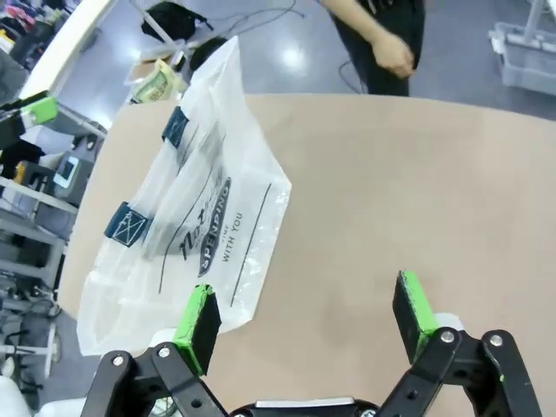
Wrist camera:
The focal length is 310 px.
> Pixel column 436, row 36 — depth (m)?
1.55
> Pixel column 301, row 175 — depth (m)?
0.55
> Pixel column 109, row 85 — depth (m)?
2.69
